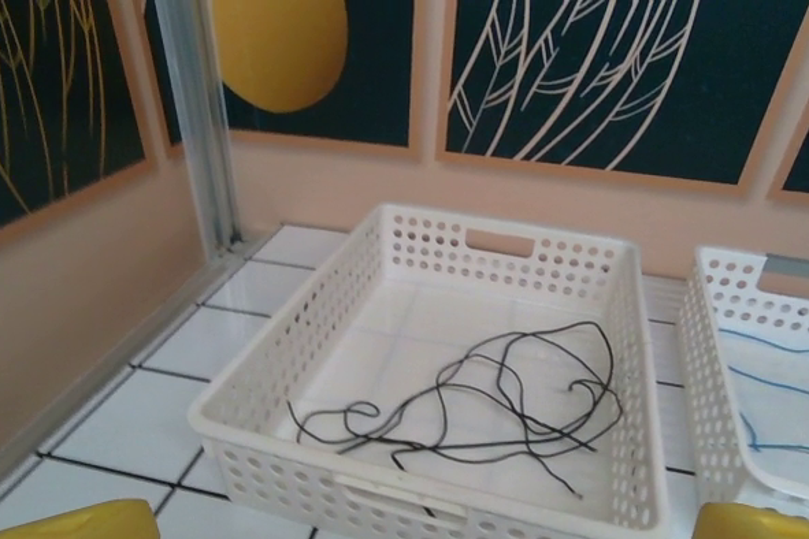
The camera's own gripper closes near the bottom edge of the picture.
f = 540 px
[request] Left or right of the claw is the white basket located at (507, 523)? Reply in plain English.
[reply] That's right.
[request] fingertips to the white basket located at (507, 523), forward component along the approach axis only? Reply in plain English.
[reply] 13.0 cm in the pointing direction.
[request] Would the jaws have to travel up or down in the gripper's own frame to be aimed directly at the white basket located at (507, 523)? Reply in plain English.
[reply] Go down.
